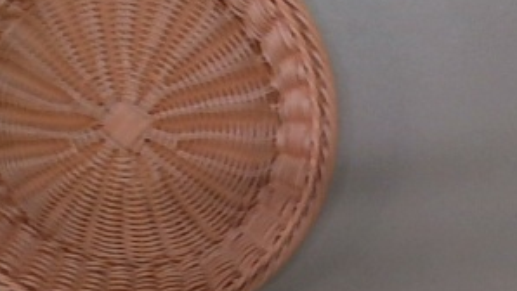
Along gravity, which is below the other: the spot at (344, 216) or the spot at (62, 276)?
the spot at (344, 216)
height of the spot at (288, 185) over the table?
3.6 centimeters
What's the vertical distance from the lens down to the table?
50.3 centimeters
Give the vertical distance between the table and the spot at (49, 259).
2.6 centimeters
